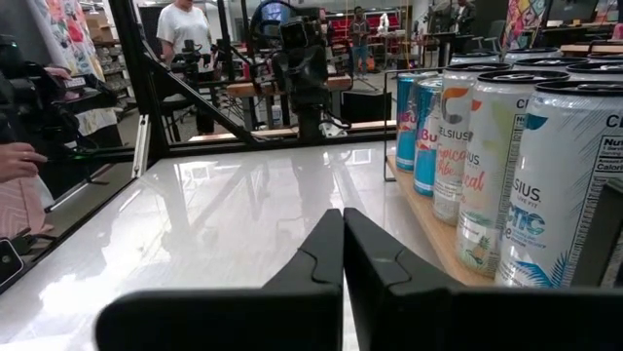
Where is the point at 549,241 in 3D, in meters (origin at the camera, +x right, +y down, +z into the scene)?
(0.129, 0.036, 0.167)

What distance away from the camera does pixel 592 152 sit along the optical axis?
0.488 feet

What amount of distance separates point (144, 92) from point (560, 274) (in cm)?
75.7

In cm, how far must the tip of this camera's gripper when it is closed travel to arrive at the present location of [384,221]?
32.8

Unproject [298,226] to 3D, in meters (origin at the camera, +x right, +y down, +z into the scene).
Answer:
(-0.015, 0.071, 0.428)

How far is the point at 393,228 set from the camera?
1.327 feet

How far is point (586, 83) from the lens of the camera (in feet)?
0.594

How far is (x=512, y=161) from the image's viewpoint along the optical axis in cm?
21.3

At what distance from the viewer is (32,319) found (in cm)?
30.8

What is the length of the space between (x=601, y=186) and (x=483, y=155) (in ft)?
0.248

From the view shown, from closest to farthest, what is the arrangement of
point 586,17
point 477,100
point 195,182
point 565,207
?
1. point 565,207
2. point 477,100
3. point 195,182
4. point 586,17

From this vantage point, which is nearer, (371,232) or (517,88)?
(371,232)

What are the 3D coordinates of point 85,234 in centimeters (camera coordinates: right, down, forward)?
(-32.5, 8.7, 45.0)

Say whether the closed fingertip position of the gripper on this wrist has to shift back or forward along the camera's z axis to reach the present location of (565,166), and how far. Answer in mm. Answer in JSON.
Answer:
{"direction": "forward", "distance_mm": 47}

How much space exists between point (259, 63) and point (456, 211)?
1.401 feet

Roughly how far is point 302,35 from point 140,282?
45.1cm

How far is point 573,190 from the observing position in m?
0.157

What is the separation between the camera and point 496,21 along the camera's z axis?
4529mm

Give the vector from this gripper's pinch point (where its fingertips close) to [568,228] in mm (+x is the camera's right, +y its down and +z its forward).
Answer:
(124, 10, 52)

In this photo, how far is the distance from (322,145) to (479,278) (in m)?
0.530

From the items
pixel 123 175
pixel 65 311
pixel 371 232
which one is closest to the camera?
pixel 371 232

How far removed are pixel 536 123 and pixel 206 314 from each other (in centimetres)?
19.3

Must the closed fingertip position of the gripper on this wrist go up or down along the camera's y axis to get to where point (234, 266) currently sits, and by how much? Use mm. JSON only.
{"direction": "down", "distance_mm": 87}

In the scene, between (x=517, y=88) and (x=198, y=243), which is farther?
(x=198, y=243)

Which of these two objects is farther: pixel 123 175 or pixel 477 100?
pixel 123 175

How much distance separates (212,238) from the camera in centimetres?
41.7

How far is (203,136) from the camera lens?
83.8 cm
